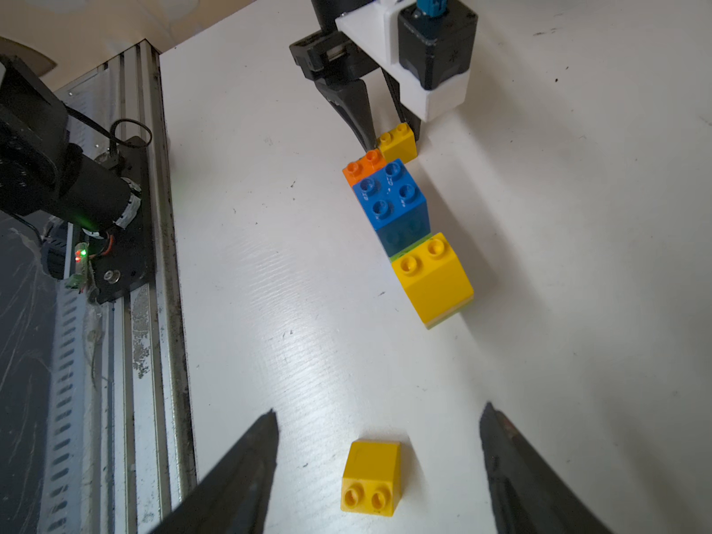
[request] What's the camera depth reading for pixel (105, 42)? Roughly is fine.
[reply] about 487 millimeters
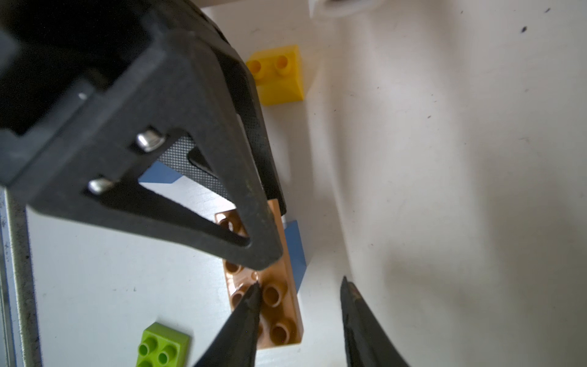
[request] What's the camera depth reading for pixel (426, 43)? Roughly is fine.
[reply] about 135 millimeters
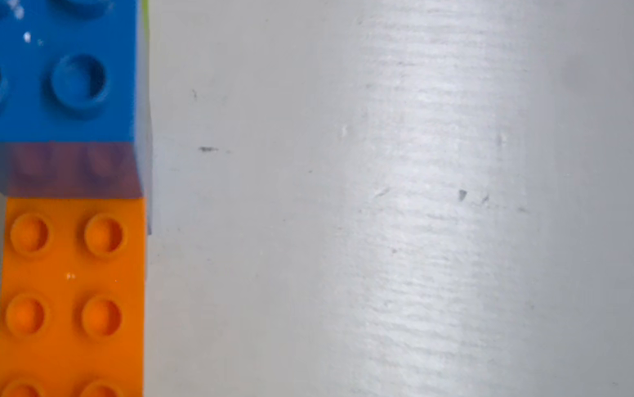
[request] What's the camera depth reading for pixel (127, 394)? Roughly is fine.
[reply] about 115 millimeters
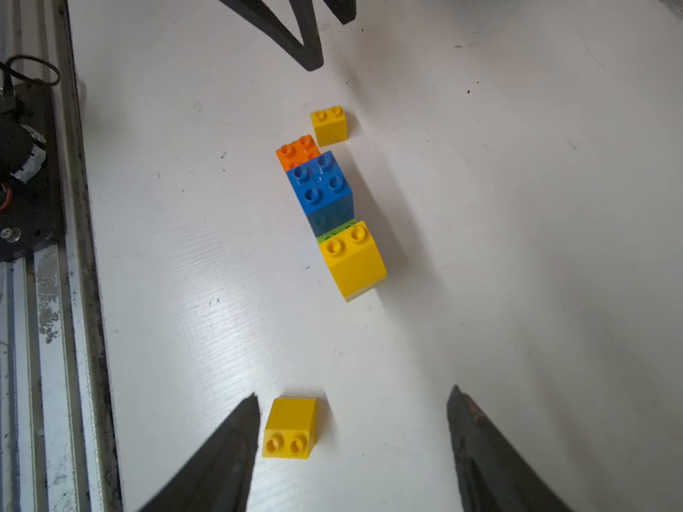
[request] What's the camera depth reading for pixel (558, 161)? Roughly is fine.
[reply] about 281 millimeters
